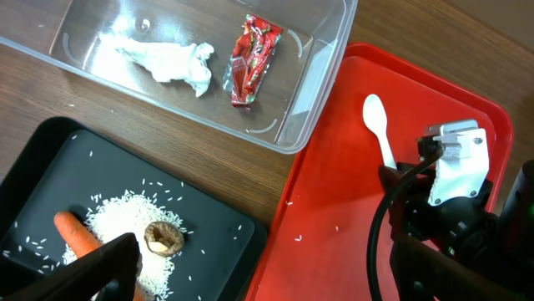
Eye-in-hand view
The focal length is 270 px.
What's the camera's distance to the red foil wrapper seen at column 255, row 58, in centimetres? 32.8cm.
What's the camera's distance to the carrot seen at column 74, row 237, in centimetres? 29.0cm.
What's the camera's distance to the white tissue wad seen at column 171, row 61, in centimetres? 30.0cm.
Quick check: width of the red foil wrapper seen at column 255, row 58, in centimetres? 4.5cm.
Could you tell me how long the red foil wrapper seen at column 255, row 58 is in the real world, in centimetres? 11.0cm.
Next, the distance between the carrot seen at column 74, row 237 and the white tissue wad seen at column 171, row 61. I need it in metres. 0.219m.
